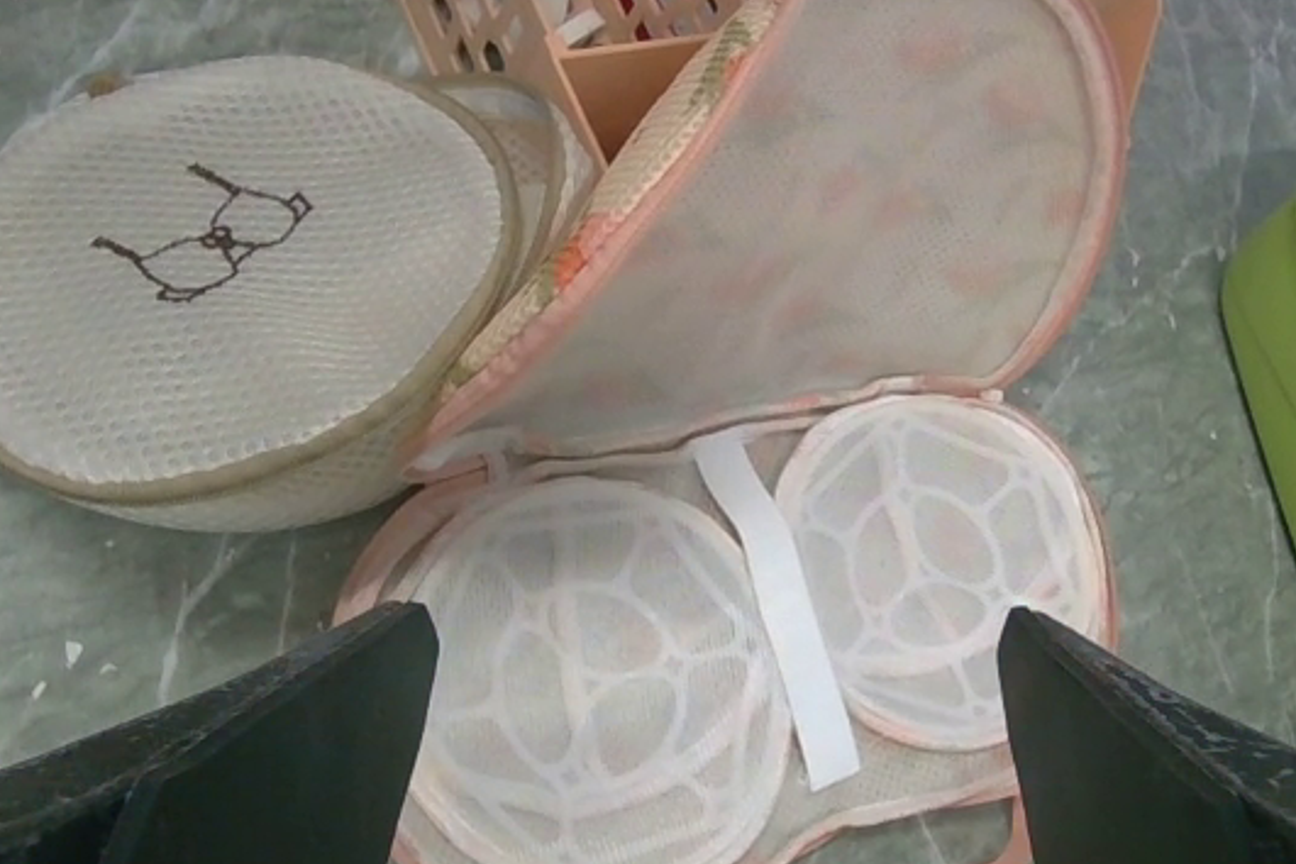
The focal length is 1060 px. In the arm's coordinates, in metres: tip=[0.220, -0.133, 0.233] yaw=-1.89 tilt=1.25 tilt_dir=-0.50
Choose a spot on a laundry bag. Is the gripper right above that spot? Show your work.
Laundry bag: at (740, 521)
Where the gripper would land: (403, 740)
Gap right in the image ≈ 0.114 m
Gap up in the image ≈ 0.088 m
Image right, in the arm's axes = (cos(yaw), sin(yaw)) = (cos(-1.89), sin(-1.89)) = (-0.314, -0.949)
Image up, in the arm's axes = (-sin(yaw), cos(yaw)) = (0.949, -0.314)
Move = gap right · image right + gap up · image up = 0.114 · (-0.314, -0.949) + 0.088 · (0.949, -0.314) = (0.048, -0.136) m
New position = tip + move = (0.220, -0.133) + (0.048, -0.136) = (0.268, -0.269) m
Distance to move = √(0.048² + (-0.136)²) = 0.144 m
Lined up (within 0.02 m)? 0.144 ≥ 0.02, so no
